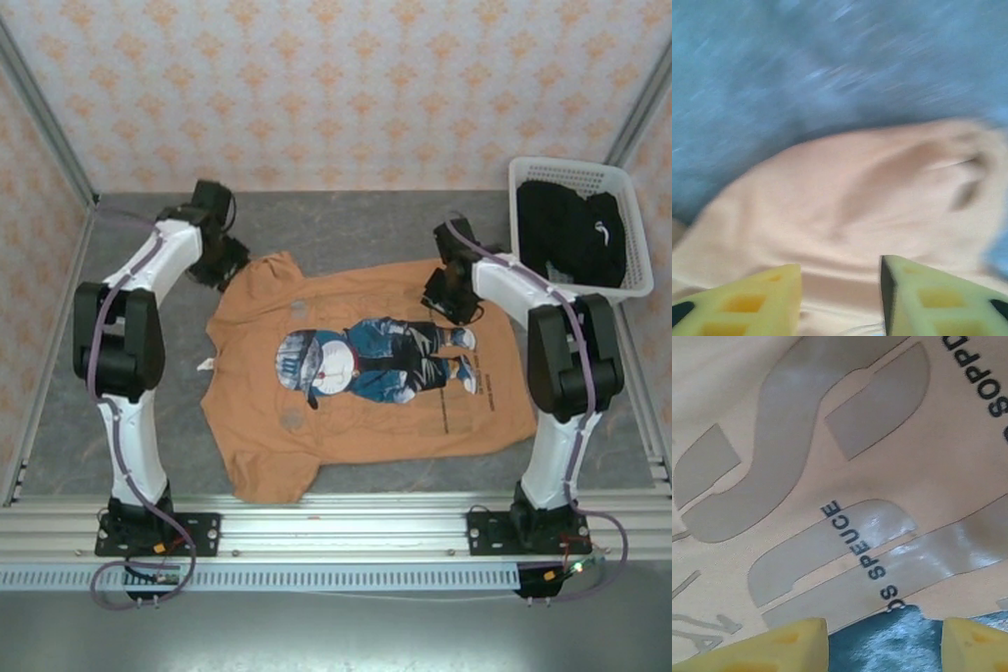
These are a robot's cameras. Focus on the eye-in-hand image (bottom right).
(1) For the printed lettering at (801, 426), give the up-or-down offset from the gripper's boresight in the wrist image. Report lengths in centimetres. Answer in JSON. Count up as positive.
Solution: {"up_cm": 3.8}
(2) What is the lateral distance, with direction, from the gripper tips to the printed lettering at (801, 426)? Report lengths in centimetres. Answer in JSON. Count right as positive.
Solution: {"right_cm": -2.6}
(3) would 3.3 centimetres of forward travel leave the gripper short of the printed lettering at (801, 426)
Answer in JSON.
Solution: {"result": true}
